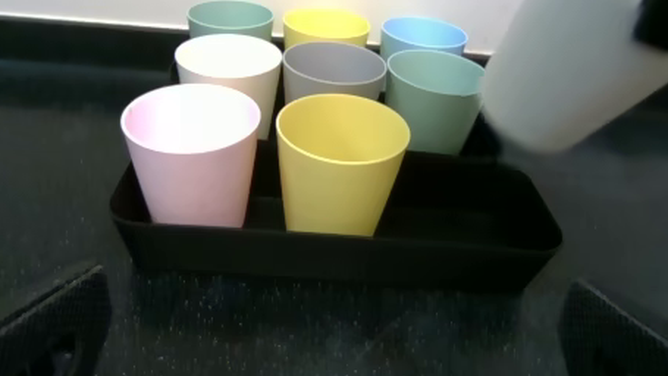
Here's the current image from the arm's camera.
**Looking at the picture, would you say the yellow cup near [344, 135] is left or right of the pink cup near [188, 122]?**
right

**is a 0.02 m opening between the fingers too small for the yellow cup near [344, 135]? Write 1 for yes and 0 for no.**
1

